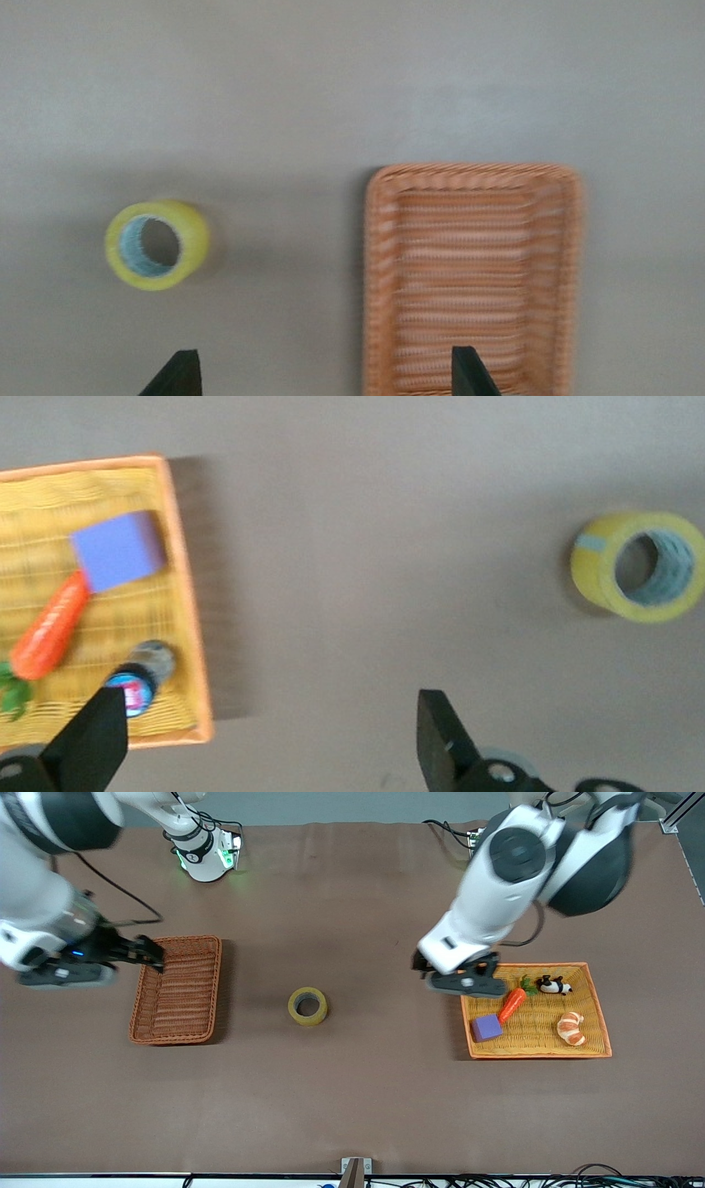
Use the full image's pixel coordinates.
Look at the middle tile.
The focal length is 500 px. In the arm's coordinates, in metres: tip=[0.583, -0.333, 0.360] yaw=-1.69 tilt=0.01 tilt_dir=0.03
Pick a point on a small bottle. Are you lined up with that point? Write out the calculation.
Small bottle: at (145, 674)
Spot straight below the gripper: (294, 565)
Gap right in the picture ≈ -0.138 m
Gap up in the picture ≈ -0.088 m
Picture right, in the arm's axes = (cos(yaw), sin(yaw)) = (cos(-1.69), sin(-1.69)) = (-0.119, -0.993)
Picture up, in the arm's axes = (-sin(yaw), cos(yaw)) = (0.993, -0.119)
Move = gap right · picture right + gap up · picture up = -0.138 · (-0.119, -0.993) + (-0.088) · (0.993, -0.119) = (-0.071, 0.148) m
New position = tip + move = (0.583, -0.333) + (-0.071, 0.148) = (0.512, -0.185) m
Length of the move = √((-0.071)² + 0.148²) = 0.164 m
Lined up (within 0.02 m)? 0.164 ≥ 0.02, so no
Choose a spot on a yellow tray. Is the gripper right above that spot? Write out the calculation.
Yellow tray: at (165, 603)
Spot straight below the gripper: (294, 565)
Gap right in the picture ≈ -0.137 m
Gap up in the picture ≈ -0.037 m
Picture right, in the arm's axes = (cos(yaw), sin(yaw)) = (cos(-1.69), sin(-1.69)) = (-0.119, -0.993)
Picture up, in the arm's axes = (-sin(yaw), cos(yaw)) = (0.993, -0.119)
Move = gap right · picture right + gap up · picture up = -0.137 · (-0.119, -0.993) + (-0.037) · (0.993, -0.119) = (-0.020, 0.140) m
New position = tip + move = (0.583, -0.333) + (-0.020, 0.140) = (0.563, -0.193) m
Length of the move = √((-0.020)² + 0.140²) = 0.141 m
Lined up (within 0.02 m)? 0.141 ≥ 0.02, so no
